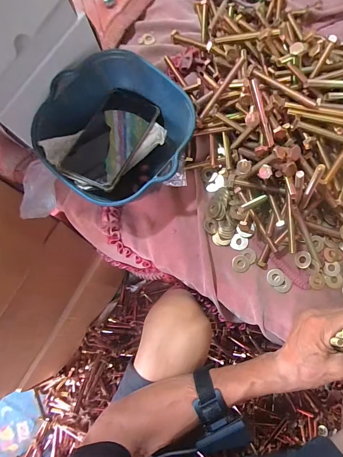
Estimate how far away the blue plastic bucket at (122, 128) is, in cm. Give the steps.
Edge pixels: (50, 84), (176, 173)
True span: about 21.8 cm
Span in the image = sqrt((176 - 50)^2 + (173 - 84)^2) = 154 px
Focal length: about 290 px
Depth = focal length * true span / span in the image = 290 * 21.8 / 154 = 41.1 cm
